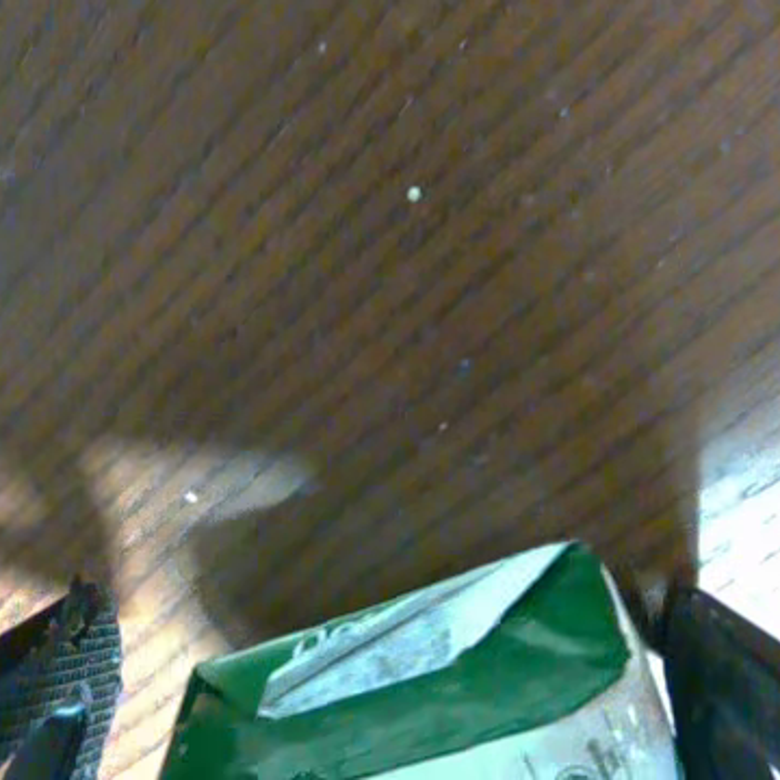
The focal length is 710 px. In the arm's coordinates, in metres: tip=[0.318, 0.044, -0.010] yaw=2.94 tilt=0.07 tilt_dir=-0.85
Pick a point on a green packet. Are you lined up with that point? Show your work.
Green packet: at (475, 681)
Spot straight below the gripper: (388, 644)
Gap right in the picture ~ 0.011 m
Gap up in the picture ~ 0.004 m
Picture right, in the arm's axes = (cos(yaw), sin(yaw)) = (cos(2.94), sin(2.94)) = (-0.980, 0.200)
Picture up, in the arm's axes = (-sin(yaw), cos(yaw)) = (-0.200, -0.980)
Move = gap right * picture right + gap up * picture up = 0.011 * (-0.980, 0.200) + 0.004 * (-0.200, -0.980) = (-0.012, -0.002) m
Goal = tip + move = (0.318, 0.044) + (-0.012, -0.002) = (0.306, 0.042) m
Distance to move = sqrt((-0.012)**2 + (-0.002)**2) = 0.012 m
Lined up (within 0.02 m)? 0.012 < 0.02, so yes
